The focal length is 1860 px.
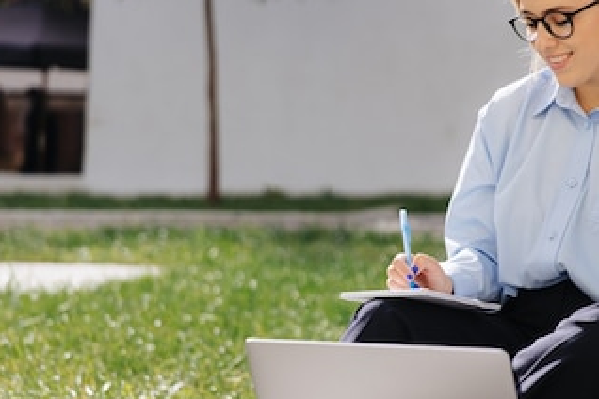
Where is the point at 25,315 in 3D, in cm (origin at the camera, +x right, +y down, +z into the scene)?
(-105, 44, 714)

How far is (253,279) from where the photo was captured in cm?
841

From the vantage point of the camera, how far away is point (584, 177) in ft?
11.8

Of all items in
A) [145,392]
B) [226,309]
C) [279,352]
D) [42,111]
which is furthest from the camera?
[42,111]

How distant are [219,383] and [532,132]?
2173 mm

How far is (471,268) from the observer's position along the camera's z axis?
3678mm

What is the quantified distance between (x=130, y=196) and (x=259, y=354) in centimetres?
1590

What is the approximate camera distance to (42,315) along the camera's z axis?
23.2ft

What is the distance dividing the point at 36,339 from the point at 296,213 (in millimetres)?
8805

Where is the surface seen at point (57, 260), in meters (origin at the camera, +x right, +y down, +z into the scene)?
(-1.30, 0.33, 9.98)

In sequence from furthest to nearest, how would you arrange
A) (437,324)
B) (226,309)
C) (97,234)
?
(97,234) → (226,309) → (437,324)

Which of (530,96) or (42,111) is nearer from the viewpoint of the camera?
(530,96)

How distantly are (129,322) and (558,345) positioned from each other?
372 centimetres

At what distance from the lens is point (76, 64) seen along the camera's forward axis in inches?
819

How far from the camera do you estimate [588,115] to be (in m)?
3.65

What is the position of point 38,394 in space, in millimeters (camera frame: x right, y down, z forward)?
(-746, 558, 5333)

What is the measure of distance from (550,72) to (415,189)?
603 inches

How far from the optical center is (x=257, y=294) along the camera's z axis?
7769 mm

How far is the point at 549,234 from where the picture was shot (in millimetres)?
3616

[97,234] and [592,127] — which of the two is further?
[97,234]

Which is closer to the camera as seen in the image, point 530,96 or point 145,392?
point 530,96

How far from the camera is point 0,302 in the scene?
24.4 ft

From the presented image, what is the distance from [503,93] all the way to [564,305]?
0.46 metres
